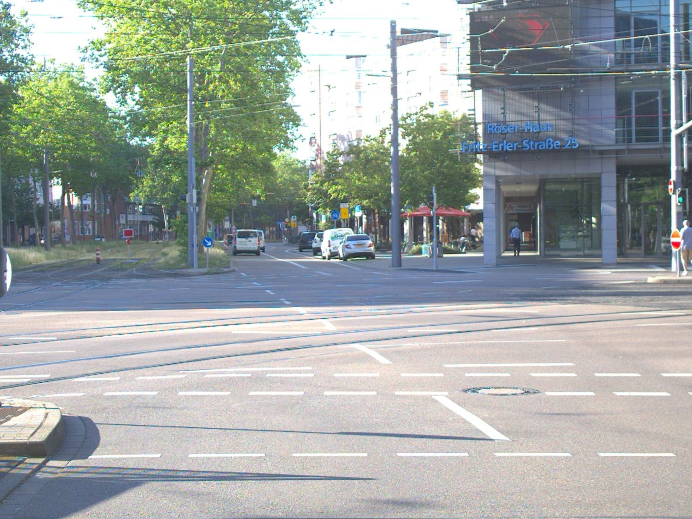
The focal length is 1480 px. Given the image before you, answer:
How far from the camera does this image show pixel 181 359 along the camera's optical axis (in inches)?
734

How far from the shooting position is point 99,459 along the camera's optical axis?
10.3m

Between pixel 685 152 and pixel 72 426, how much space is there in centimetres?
5383

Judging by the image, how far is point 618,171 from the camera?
62.8 meters

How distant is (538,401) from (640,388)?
1.73 metres

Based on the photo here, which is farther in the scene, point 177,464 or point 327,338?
point 327,338

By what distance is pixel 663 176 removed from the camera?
67.6m

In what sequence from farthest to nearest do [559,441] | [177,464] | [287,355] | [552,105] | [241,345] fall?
[552,105] → [241,345] → [287,355] → [559,441] → [177,464]

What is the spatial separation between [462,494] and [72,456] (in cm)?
309

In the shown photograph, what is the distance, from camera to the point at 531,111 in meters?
64.1

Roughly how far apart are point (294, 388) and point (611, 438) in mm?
4450

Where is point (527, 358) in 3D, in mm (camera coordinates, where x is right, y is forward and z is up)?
(2207, 18043, -1196)

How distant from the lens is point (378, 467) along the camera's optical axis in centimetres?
981

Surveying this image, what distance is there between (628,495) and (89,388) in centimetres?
780

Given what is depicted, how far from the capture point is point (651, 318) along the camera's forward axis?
84.9ft

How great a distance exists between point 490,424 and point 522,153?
5304cm

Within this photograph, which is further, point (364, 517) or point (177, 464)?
point (177, 464)

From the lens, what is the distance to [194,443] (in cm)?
1089

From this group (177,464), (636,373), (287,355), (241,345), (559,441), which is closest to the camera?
(177,464)

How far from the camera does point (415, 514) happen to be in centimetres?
820

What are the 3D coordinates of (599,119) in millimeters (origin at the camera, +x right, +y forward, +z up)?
(10768, 63005, 5896)

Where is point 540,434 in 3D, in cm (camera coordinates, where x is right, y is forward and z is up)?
(151, 1153, -135)
